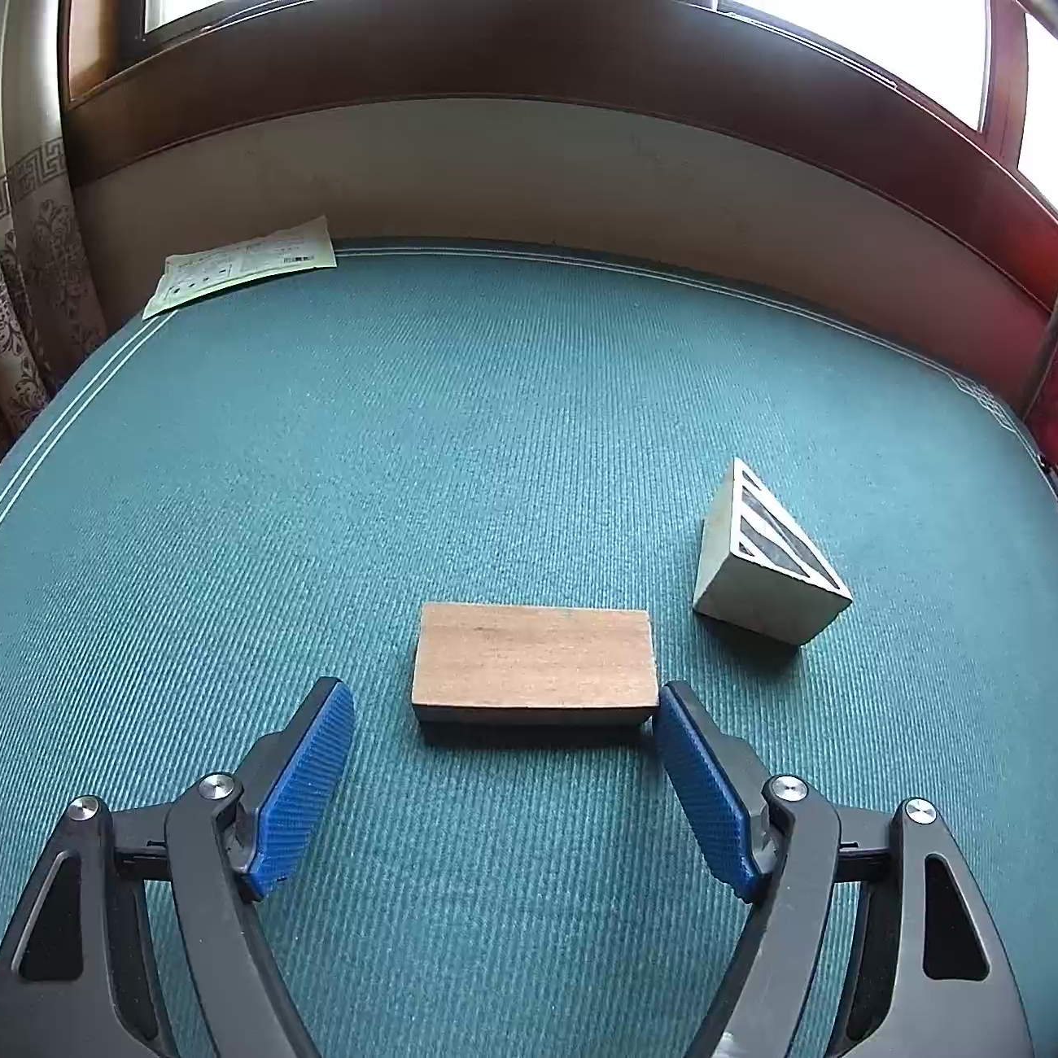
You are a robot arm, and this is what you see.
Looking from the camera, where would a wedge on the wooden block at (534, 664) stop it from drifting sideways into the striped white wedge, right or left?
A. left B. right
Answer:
B
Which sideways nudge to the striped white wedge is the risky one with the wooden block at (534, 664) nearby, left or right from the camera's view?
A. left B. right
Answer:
A
